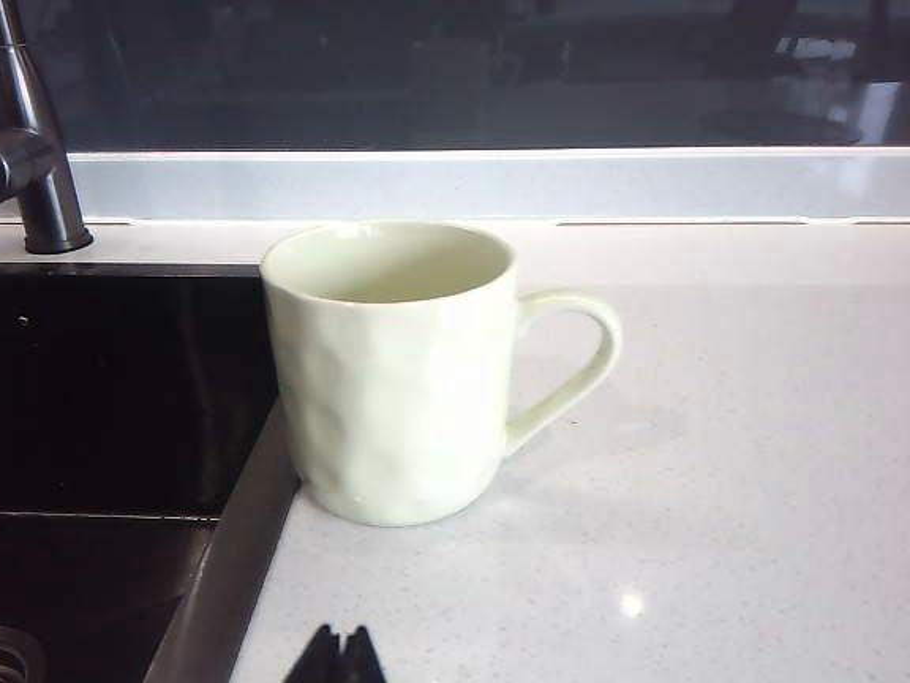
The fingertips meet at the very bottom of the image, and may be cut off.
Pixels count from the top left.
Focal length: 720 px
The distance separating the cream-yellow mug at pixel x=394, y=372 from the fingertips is 14.1 centimetres.
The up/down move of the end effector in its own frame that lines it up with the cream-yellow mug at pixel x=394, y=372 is 3.8 centimetres down.
